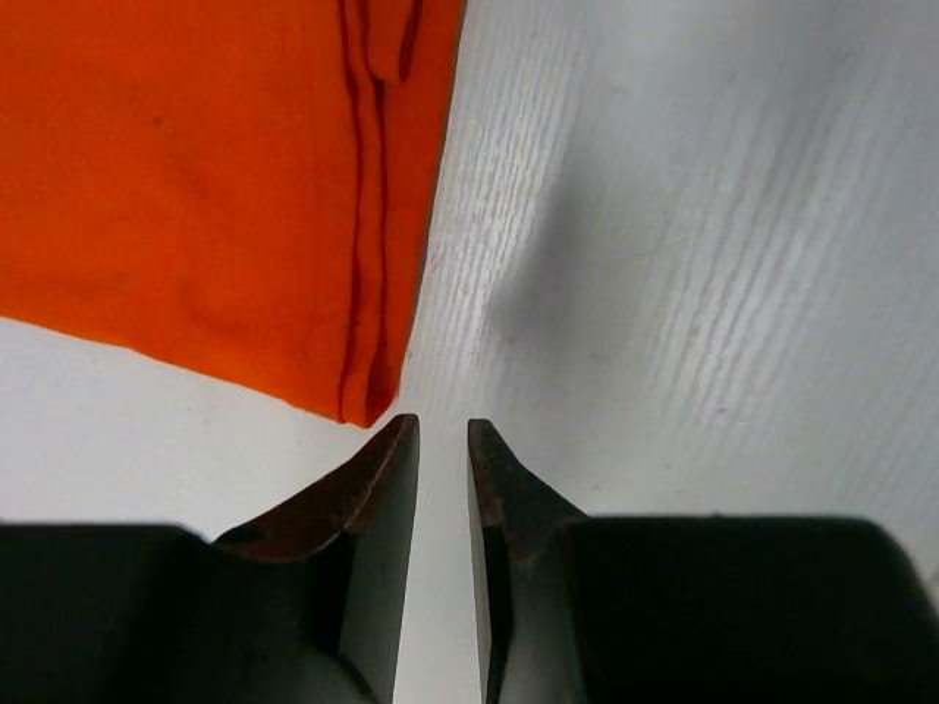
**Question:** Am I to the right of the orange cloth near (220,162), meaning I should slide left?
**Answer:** yes

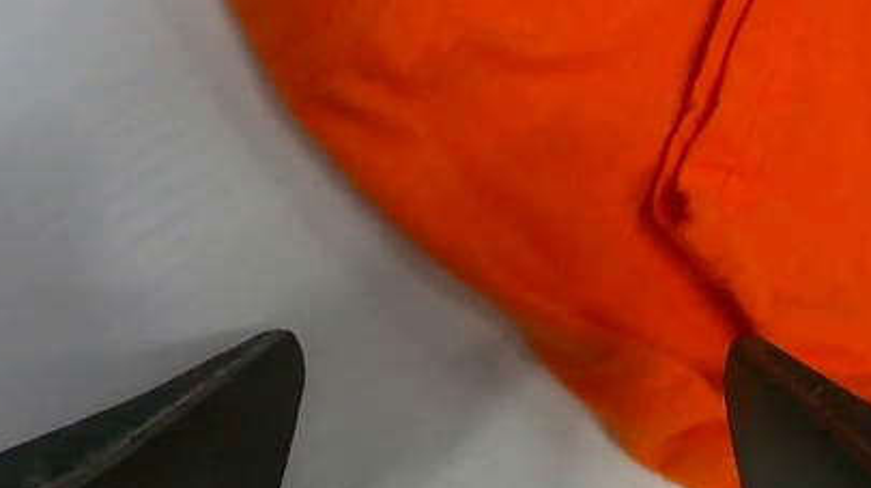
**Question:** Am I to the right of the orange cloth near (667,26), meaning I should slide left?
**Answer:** no

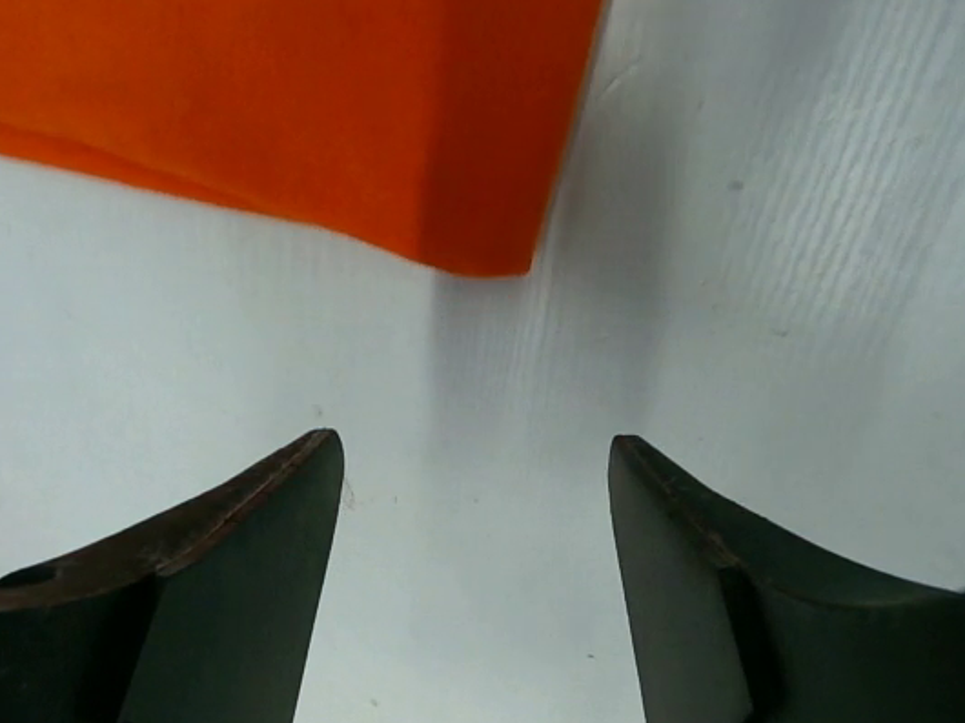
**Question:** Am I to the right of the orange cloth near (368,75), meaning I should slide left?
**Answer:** yes

